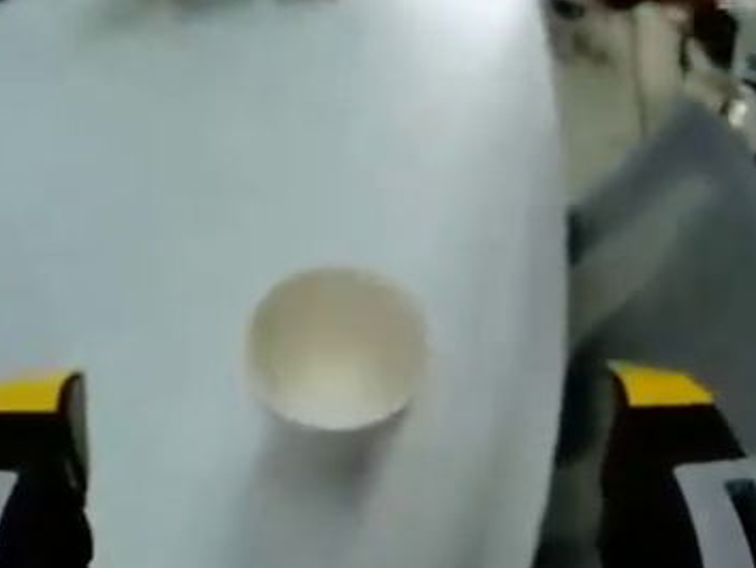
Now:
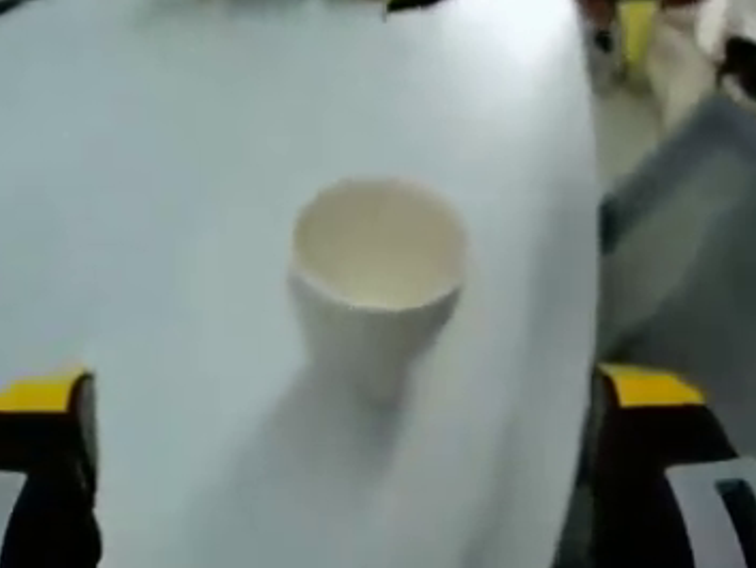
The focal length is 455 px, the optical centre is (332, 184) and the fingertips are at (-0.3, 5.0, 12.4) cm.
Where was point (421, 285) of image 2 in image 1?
[380, 396]
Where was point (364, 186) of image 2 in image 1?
[319, 275]
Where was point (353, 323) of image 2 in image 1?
[313, 432]
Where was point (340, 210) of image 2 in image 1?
[295, 301]
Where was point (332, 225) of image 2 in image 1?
[286, 324]
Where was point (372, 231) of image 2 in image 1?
[329, 324]
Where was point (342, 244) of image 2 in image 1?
[299, 342]
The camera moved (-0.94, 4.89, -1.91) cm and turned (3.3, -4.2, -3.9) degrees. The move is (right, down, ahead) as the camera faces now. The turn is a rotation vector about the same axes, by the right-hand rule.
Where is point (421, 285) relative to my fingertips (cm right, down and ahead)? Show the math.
Same point in image 1: (380, 396)
Lens distortion: too large to triangulate
Depth ≈ 18.9 cm
Right of the camera = (x − centre x) × depth ÷ focal length = (421 − 332) × 18.9 ÷ 455 = 3.7 cm
Down from the camera = (y − centre y) × depth ÷ focal length = (285 − 184) × 18.9 ÷ 455 = 4.2 cm
From the fingertips = (right, down, depth) − fingertips = (3.7, 4.2, 18.9) − (-0.3, 5.0, 12.4) = (4.0, -0.8, 6.5) cm
Would closing now pinch that exact spot? no
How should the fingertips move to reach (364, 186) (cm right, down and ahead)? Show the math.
Same point in image 1: (319, 275)
Lens distortion: small
Without the rotation = (319, 275) rotated by (-3.3, 4.2, 3.9) degrees = (345, 303)
Disparity in y = 303 − 186 = 117 px
Pixels from centre = 303 − 184 = 119 px
Depth = (focal length × move down − pixels from centre × move ahead) ÷ disparity = (455 × 4.89 − 119 × (-1.91)) ÷ 117 = (2224.95 − (-227.29)) ÷ 117 = 2452.24 ÷ 117 = 21.0 cm
Right of the camera = (x − centre x) × depth ÷ focal length = (364 − 332) × 21.0 ÷ 455 = 1.5 cm
Down from the camera = (y − centre y) × depth ÷ focal length = (186 − 184) × 21.0 ÷ 455 = 0.1 cm
From the fingertips = (right, down, depth) − fingertips = (1.5, 0.1, 21.0) − (-0.3, 5.0, 12.4) = (1.8, -4.9, 8.6) cm
Would closing now pinch that exact spot? no
